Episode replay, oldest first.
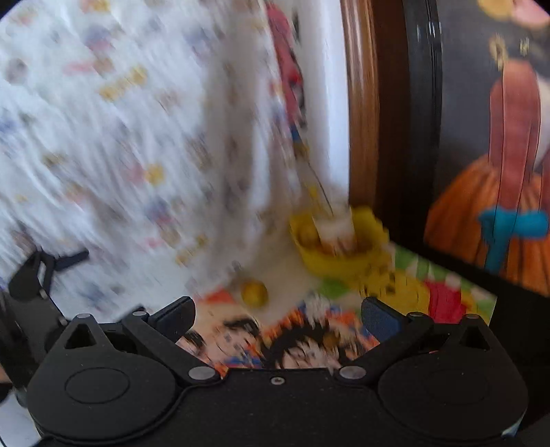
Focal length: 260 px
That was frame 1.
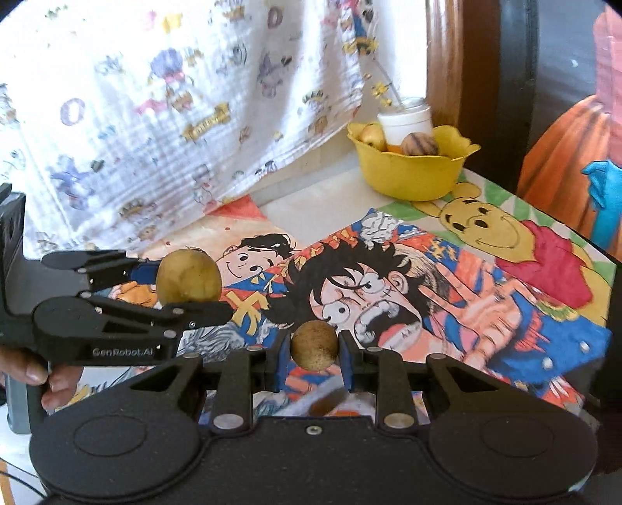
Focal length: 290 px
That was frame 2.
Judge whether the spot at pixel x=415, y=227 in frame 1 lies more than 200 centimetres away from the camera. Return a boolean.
False

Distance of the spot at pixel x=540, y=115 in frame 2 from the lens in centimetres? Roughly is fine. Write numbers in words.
Forty-five centimetres

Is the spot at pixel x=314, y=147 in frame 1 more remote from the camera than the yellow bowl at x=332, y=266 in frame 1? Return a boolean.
True

